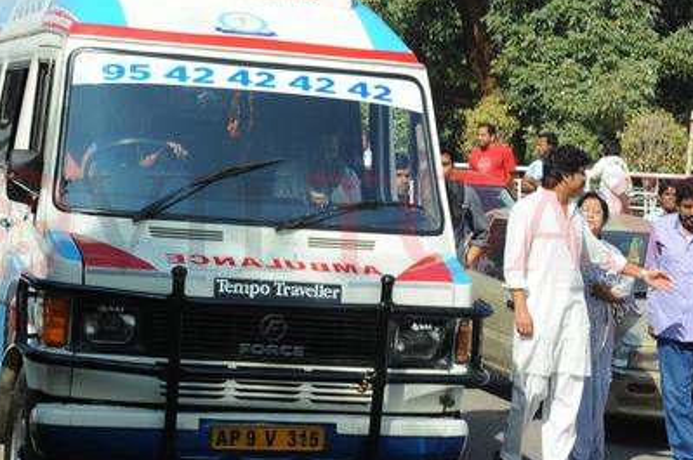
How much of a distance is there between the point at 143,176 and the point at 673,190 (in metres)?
5.42

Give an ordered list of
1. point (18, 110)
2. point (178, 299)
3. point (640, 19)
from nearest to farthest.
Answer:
point (178, 299) < point (18, 110) < point (640, 19)

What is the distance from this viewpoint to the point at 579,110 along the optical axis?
30763mm

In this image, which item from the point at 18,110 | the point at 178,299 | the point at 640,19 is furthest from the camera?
the point at 640,19

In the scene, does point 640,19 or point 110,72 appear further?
point 640,19

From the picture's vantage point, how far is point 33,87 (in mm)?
8574

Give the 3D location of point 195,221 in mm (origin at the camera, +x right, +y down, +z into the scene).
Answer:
(-675, -39, 7336)

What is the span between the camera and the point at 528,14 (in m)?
32.0

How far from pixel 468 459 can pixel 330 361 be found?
11.3 ft

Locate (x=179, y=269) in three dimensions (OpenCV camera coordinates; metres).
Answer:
(-0.71, 0.17, 6.97)

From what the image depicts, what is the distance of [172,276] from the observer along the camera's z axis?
274 inches

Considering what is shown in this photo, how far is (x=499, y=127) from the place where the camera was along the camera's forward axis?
3236 cm

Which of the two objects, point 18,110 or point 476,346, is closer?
point 476,346

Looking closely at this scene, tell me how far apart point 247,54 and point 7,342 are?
183 centimetres

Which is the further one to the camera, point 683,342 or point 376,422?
point 683,342

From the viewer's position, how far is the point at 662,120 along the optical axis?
2929 centimetres

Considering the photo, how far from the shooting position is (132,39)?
7834 millimetres

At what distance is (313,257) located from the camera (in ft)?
24.0

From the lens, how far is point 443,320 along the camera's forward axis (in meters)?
7.34

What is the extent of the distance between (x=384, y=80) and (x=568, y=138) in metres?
23.7

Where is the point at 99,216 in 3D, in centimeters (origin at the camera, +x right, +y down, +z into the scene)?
(-109, -6, 730)

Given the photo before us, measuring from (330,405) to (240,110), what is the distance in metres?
1.54

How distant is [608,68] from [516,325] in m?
22.1
